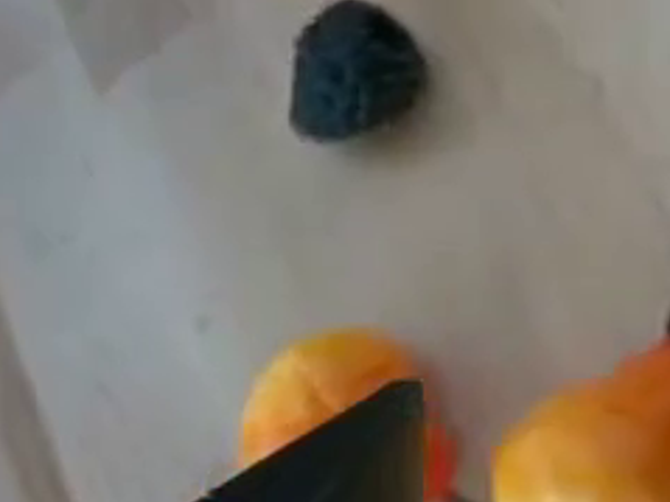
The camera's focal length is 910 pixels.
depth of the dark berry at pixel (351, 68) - 0.159 m.
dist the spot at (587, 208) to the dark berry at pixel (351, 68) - 0.047 m.
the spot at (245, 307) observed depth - 0.185 m.
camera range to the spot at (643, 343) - 0.139 m.
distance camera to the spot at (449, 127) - 0.166 m.
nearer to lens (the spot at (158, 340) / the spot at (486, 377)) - The spot at (486, 377).
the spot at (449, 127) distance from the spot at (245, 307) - 0.053 m.
